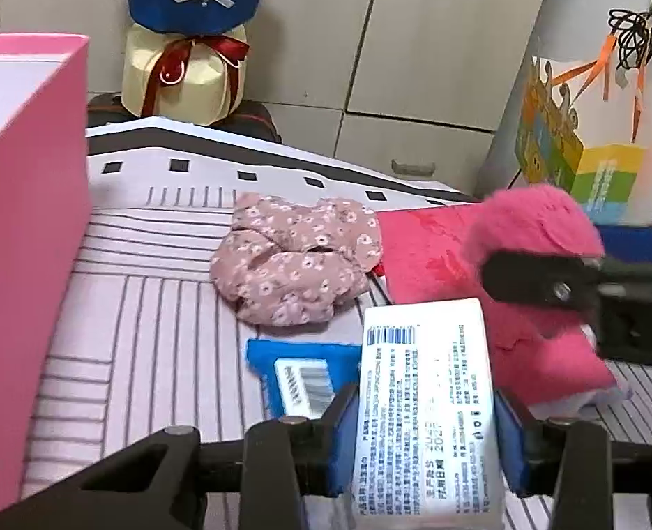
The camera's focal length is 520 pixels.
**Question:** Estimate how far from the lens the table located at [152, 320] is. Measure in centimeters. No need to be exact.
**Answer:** 25 cm

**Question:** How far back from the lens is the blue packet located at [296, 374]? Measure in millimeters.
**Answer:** 213 mm

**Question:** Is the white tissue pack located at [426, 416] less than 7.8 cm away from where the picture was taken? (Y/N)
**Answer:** N

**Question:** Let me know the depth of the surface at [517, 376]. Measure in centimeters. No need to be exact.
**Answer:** 22 cm

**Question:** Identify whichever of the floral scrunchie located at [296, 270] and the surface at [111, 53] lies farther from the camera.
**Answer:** the surface at [111, 53]

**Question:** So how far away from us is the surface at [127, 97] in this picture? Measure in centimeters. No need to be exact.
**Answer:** 74 cm

